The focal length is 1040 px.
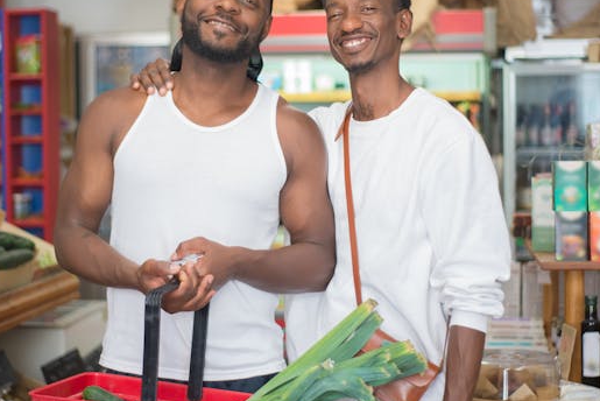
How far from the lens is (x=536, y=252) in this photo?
3.56 meters

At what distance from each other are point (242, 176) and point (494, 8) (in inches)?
182

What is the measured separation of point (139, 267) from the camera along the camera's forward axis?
186 centimetres

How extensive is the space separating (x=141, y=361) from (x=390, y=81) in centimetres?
73

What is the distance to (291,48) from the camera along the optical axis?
6107mm

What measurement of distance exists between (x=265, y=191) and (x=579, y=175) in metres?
1.60

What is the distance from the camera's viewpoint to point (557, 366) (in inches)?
130

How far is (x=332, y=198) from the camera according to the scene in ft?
6.85

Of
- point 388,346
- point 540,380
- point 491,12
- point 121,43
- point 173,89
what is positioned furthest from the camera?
point 121,43

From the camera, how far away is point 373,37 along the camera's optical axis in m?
2.04

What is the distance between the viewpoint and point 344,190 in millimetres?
2055

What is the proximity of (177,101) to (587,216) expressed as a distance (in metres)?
1.72

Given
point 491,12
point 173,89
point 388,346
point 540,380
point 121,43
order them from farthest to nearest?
point 121,43 > point 491,12 > point 540,380 > point 173,89 > point 388,346

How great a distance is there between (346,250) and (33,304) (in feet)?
7.30

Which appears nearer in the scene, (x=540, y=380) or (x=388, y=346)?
(x=388, y=346)

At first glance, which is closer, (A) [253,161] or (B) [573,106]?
(A) [253,161]

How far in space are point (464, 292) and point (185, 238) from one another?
0.54 m

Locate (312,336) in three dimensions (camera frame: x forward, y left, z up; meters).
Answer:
(2.08, -0.03, -0.27)

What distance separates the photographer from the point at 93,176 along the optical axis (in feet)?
6.77

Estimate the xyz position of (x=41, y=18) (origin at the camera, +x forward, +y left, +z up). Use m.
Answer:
(7.58, 1.88, 1.33)

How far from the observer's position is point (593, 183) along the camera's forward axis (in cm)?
330

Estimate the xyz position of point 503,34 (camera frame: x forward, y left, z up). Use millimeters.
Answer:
(6553, -1281, 1043)

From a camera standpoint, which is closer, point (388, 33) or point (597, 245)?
point (388, 33)
